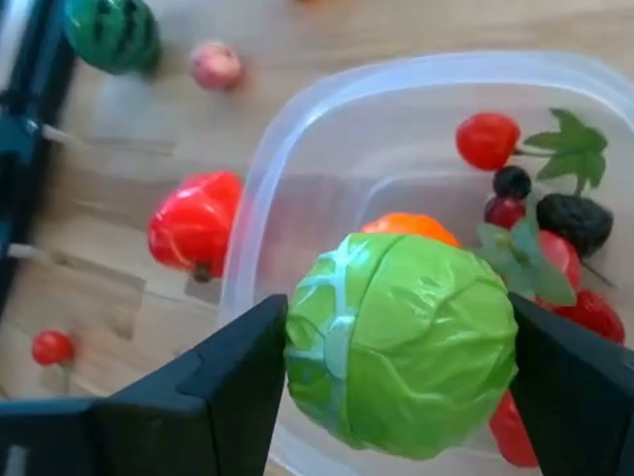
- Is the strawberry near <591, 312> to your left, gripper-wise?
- nope
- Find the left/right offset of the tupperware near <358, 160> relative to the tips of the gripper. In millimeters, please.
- left by 10 millimetres
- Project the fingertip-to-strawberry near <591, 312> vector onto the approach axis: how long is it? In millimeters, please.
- 34 millimetres
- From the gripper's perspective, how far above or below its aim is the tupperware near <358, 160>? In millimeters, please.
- up by 15 millimetres
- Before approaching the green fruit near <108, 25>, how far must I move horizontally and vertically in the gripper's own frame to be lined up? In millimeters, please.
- left by 192 millimetres and up by 93 millimetres
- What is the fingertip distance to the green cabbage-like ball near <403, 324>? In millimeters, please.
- 29 millimetres
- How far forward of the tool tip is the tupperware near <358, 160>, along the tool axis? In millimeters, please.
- 136 millimetres
